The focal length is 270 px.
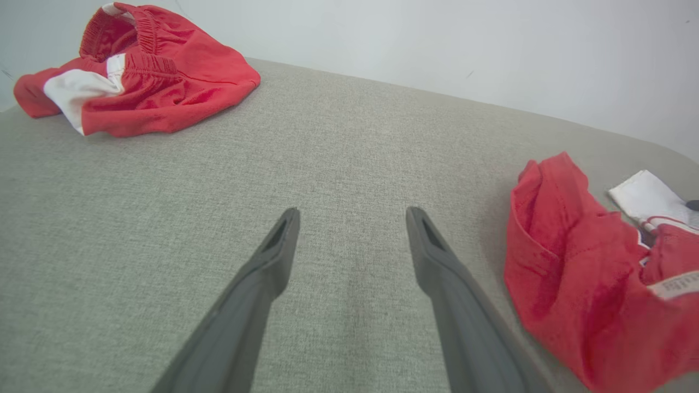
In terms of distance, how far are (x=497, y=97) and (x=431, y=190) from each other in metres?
0.512

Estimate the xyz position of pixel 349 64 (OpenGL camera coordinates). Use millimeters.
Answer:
(-2, 307, -558)

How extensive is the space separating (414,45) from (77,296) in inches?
24.14

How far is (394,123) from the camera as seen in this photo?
0.959ft

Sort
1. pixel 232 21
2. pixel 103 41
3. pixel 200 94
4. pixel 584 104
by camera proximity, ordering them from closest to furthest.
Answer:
pixel 200 94 < pixel 103 41 < pixel 232 21 < pixel 584 104

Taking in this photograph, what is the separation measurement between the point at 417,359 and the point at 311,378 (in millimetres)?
59

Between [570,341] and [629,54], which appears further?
[629,54]

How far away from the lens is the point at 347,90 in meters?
0.344

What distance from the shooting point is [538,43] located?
515 mm

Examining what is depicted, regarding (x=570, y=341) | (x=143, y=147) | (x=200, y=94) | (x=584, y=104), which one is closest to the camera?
(x=570, y=341)

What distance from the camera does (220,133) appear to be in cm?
23.5

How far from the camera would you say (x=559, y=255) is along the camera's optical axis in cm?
16.6

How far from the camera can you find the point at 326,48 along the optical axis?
54.0 centimetres

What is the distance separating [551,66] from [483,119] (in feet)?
1.191

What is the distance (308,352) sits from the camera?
0.141 meters

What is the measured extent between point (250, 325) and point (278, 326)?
0.087 m

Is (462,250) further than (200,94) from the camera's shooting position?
No

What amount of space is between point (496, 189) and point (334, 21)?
0.468 metres

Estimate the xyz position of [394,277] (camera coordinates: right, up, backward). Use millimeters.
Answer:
(28, -44, -171)

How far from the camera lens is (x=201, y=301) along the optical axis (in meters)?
0.146

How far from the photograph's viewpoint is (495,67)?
1.805 feet

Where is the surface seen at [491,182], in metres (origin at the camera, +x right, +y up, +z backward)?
(0.132, 0.025, -0.246)
